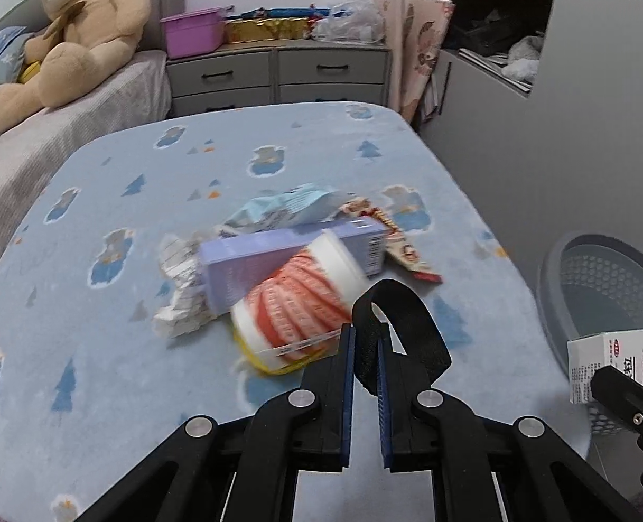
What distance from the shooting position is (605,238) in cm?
29.4

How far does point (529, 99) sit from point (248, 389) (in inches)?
34.69

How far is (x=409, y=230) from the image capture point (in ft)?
1.096

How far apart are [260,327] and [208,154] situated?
357 mm

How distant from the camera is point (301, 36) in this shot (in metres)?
1.187

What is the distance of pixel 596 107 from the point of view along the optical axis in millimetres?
423

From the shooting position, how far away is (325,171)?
412mm

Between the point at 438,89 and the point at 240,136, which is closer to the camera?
the point at 240,136

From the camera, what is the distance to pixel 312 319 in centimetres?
18.7

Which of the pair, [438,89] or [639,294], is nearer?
[639,294]

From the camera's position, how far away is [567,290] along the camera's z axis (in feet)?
1.162

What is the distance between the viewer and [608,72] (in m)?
0.359

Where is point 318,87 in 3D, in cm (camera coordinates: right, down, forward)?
(-3.0, -71.0, 120.7)

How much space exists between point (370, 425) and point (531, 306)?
0.191m

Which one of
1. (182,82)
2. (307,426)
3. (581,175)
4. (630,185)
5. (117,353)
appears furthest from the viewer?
(182,82)

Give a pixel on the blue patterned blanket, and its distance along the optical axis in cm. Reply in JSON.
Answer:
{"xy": [96, 218], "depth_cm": 35.7}

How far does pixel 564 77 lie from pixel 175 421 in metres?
0.886

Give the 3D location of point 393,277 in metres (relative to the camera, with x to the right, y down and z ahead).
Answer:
(0.065, 0.015, 0.289)
